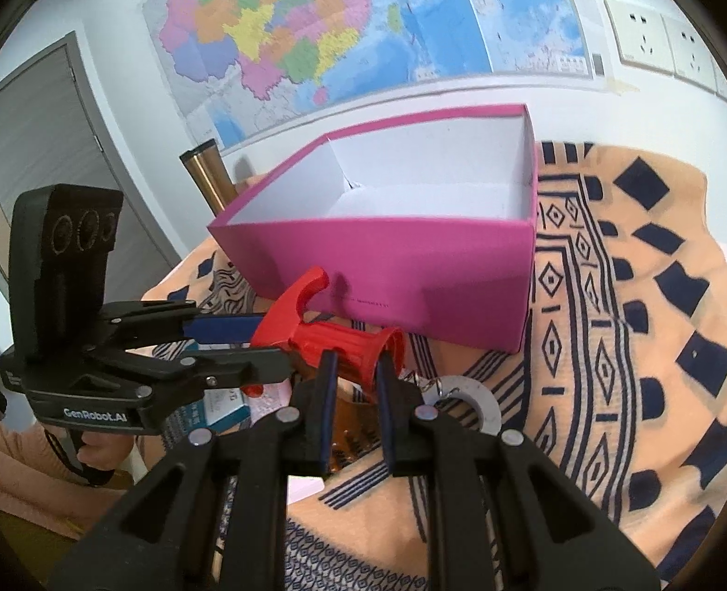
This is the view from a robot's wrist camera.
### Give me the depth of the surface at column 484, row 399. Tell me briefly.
The surface at column 484, row 399 appears at a camera distance of 14.9 cm.

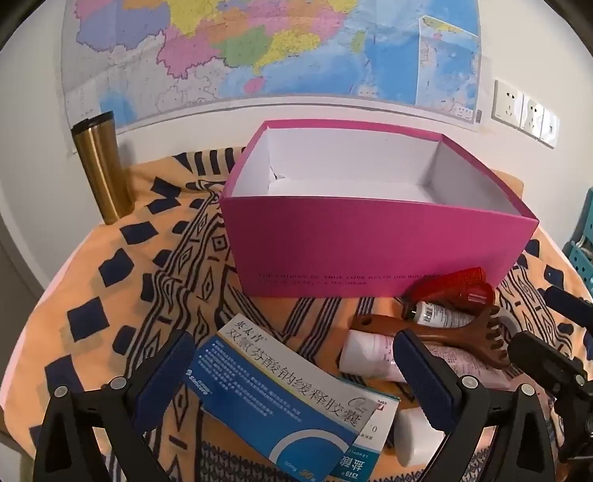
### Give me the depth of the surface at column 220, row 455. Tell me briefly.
The surface at column 220, row 455 appears at a camera distance of 10.5 cm.

